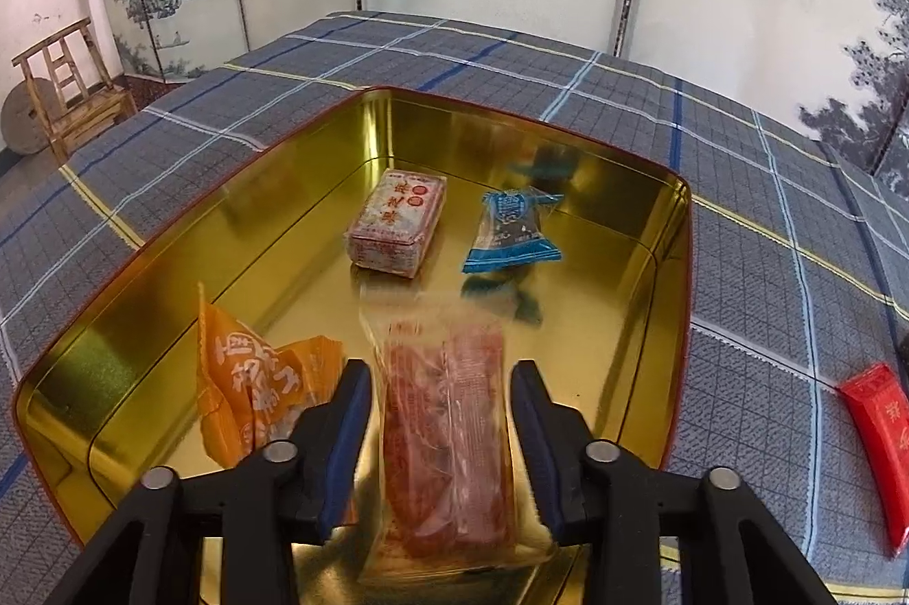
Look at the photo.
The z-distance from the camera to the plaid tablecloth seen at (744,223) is 23.0 cm.
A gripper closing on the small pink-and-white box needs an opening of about 3.4 cm.
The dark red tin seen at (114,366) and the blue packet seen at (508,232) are 17.6 cm apart.
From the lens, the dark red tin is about 12.6 cm away.
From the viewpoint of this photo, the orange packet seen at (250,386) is 11.1 cm away.
